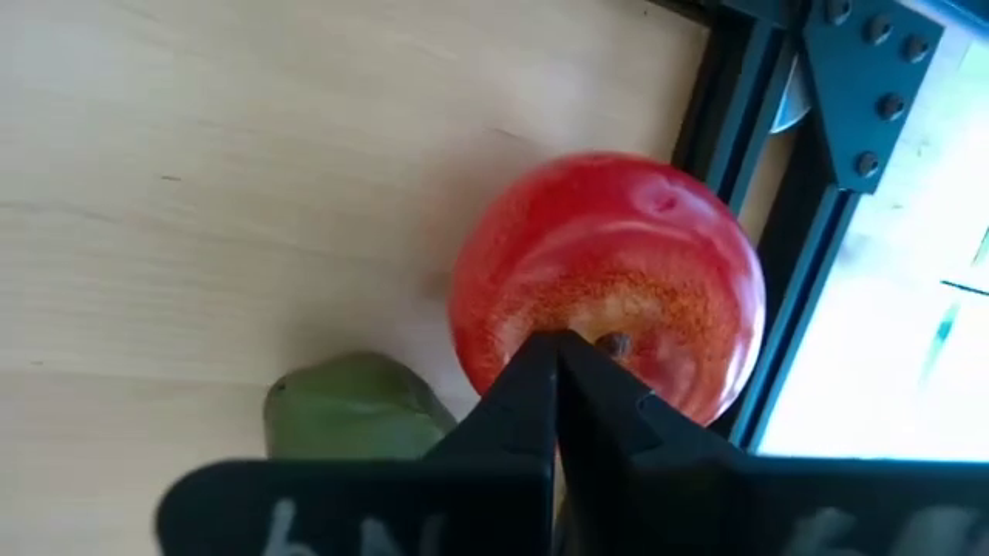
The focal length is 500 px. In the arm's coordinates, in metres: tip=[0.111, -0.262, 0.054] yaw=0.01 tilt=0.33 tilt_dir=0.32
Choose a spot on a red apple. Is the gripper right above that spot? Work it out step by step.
Red apple: pixel (609, 278)
Spot straight below the gripper: (463, 283)
Error right in the image ≈ 0.016 m
Error up in the image ≈ 0.018 m
Image right, in the arm's axes = (cos(yaw), sin(yaw)) = (cos(0.01), sin(0.01)) = (1.000, 0.010)
Image up, in the arm's axes = (-sin(yaw), cos(yaw)) = (-0.010, 1.000)
Move = error right × image right + error up × image up = 0.016 × (1.000, 0.010) + 0.018 × (-0.010, 1.000) = (0.016, 0.018) m
Target = tip + move = (0.111, -0.262) + (0.016, 0.018) = (0.127, -0.244) m
Length of the move = √(0.016² + 0.018²) = 0.024 m
Lined up (within 0.02 m)? 0.024 ≥ 0.02, so no
